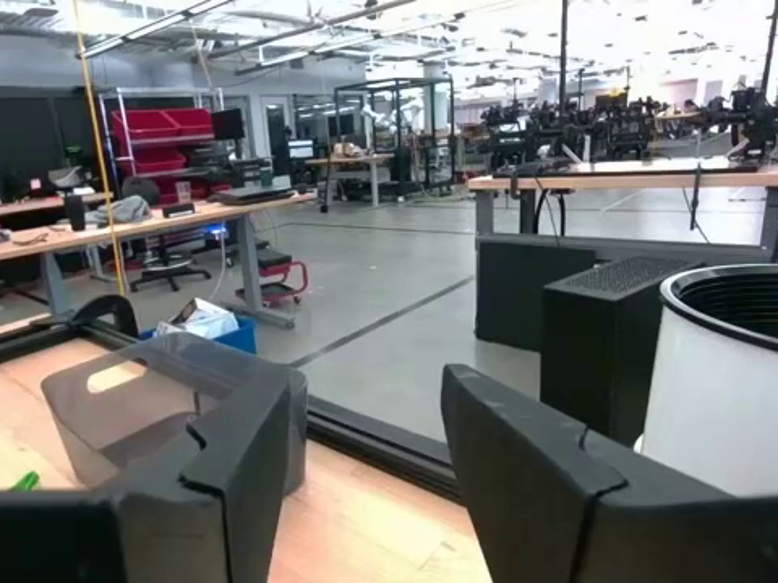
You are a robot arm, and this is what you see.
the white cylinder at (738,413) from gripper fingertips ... 3.7 inches.
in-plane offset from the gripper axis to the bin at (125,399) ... Left 7.2 inches; down 7.8 inches.
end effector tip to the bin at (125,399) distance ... 16.2 inches.
